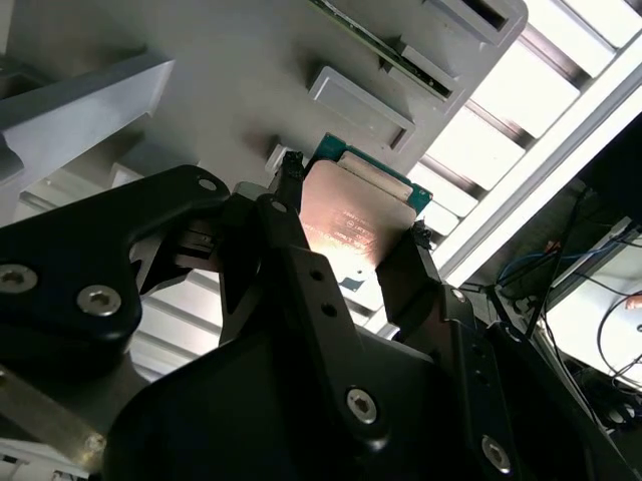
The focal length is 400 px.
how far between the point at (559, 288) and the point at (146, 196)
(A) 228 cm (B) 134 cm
B
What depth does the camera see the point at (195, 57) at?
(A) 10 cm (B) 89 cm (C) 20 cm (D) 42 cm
C
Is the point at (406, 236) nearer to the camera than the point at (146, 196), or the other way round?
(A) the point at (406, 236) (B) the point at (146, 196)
B
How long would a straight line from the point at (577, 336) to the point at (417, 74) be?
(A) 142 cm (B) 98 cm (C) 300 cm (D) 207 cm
A
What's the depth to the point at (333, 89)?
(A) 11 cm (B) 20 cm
B
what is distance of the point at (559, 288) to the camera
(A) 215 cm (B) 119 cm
B
